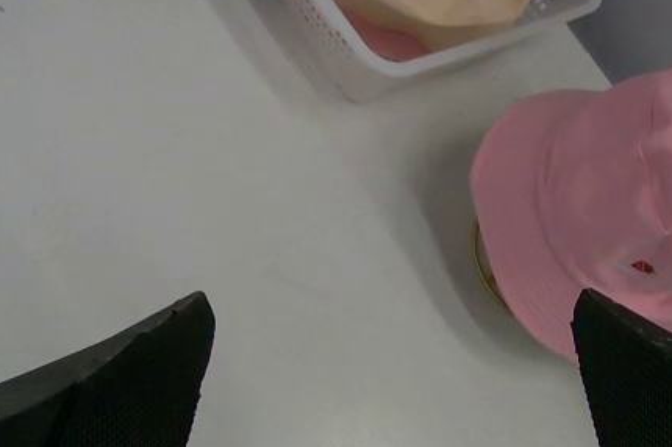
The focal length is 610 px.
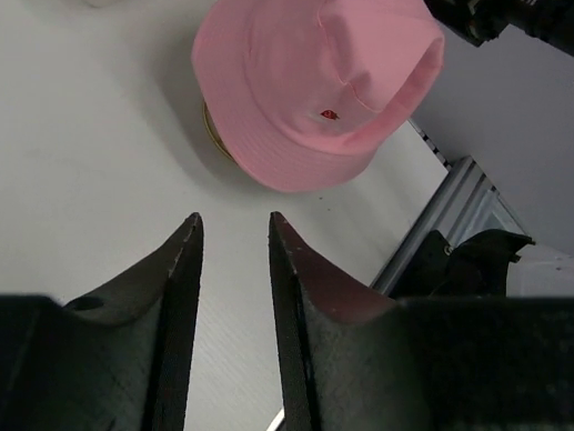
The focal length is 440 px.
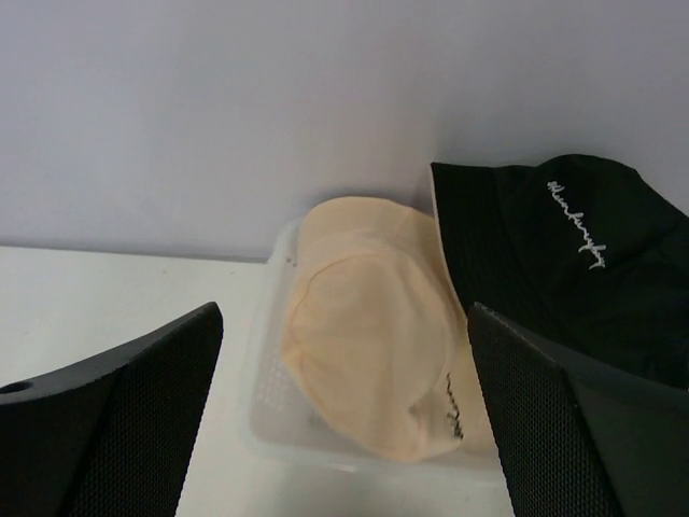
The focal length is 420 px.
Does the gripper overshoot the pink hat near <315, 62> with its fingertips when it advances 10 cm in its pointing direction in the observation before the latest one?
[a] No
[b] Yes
a
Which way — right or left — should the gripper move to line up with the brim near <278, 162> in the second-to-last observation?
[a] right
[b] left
a
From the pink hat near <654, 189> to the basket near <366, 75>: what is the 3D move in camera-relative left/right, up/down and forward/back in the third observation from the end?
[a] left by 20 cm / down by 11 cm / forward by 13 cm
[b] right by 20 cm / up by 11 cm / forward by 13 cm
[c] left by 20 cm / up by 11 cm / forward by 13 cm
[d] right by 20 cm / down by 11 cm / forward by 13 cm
c
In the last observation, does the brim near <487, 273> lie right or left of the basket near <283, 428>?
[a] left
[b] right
b
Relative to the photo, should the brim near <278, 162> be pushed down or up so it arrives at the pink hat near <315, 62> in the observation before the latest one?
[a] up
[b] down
a
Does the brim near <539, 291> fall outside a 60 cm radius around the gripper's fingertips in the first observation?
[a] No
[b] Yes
a
